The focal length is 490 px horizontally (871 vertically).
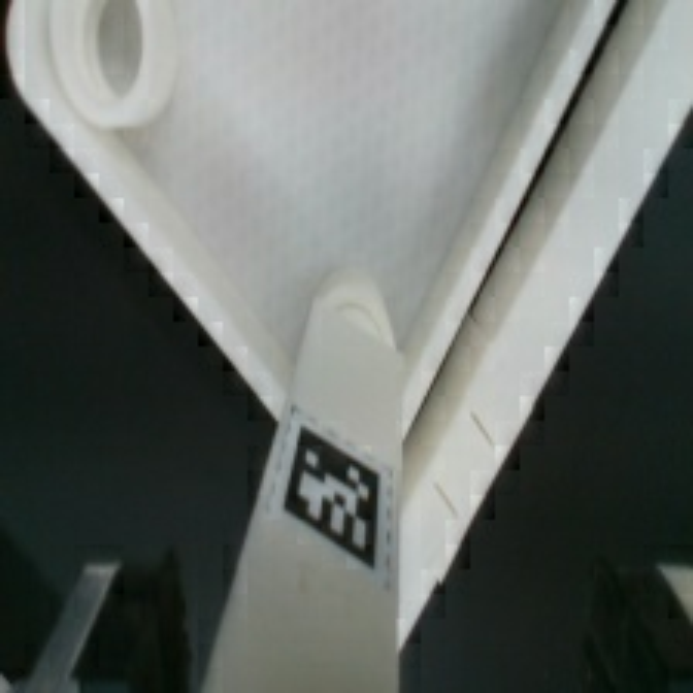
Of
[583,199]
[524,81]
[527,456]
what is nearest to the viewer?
[583,199]

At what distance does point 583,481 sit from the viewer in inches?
8.24

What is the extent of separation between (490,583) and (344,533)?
130 millimetres

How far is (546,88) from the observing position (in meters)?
0.169

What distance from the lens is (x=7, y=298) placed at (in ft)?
0.627

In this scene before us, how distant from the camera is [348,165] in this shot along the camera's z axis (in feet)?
0.617

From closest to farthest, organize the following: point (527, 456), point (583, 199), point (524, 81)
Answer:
point (583, 199)
point (524, 81)
point (527, 456)

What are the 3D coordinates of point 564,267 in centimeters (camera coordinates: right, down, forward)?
(7.3, -1.4, 16.7)

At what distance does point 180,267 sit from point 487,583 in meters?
0.146

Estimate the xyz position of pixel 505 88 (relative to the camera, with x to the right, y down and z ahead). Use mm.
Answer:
(59, -54, 187)

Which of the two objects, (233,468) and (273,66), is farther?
(233,468)

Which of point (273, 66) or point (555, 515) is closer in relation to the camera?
point (273, 66)

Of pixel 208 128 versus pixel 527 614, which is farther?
pixel 527 614

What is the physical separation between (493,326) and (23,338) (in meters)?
0.181

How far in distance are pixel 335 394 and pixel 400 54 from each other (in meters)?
0.088

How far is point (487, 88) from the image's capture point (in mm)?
187

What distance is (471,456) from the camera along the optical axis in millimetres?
175

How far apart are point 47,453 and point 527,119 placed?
0.200m

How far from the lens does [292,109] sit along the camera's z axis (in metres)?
0.185

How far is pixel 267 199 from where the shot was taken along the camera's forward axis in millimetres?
189

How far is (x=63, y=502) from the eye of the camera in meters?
0.202

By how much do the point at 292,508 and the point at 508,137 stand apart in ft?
0.406

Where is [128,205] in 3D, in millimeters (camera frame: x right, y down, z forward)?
(-75, -26, 165)
